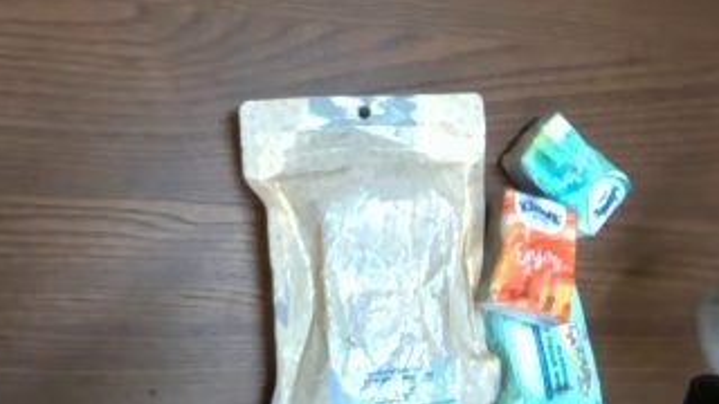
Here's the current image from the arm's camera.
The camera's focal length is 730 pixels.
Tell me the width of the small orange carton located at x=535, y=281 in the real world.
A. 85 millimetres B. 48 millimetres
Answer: B
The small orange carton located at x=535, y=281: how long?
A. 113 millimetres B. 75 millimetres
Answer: B
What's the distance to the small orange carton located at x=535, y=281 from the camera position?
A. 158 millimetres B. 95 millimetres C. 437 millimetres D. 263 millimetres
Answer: C
